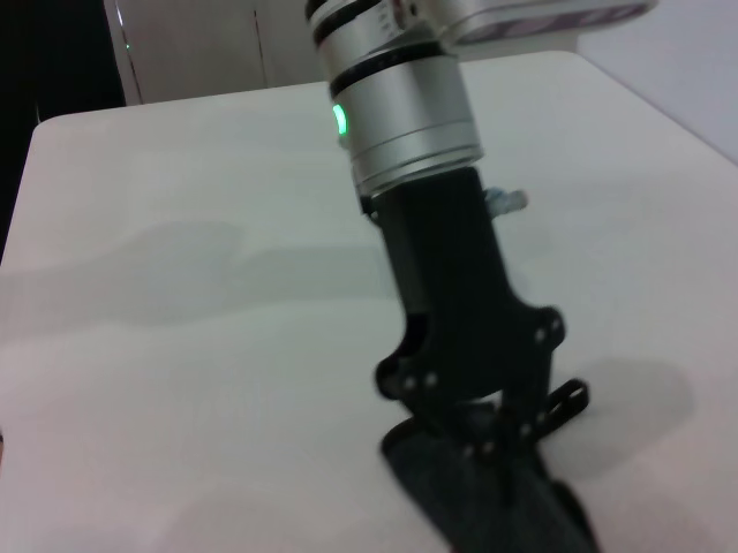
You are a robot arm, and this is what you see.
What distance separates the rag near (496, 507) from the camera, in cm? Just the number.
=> 29.0
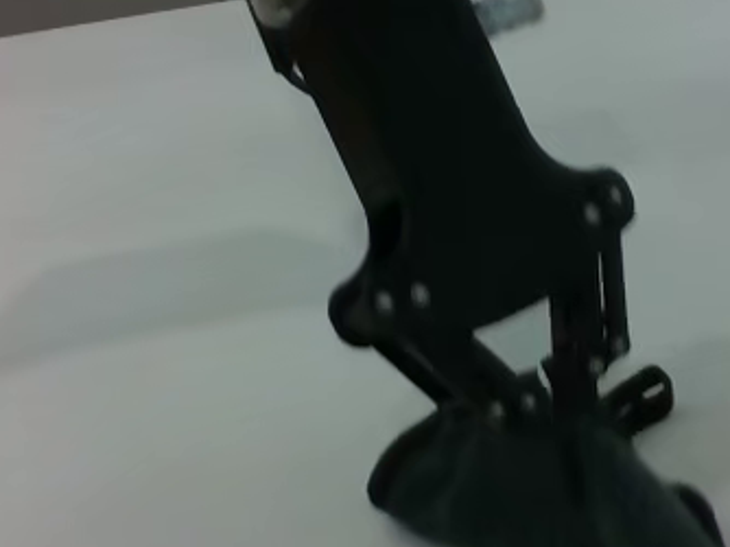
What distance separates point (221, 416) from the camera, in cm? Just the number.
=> 46.2
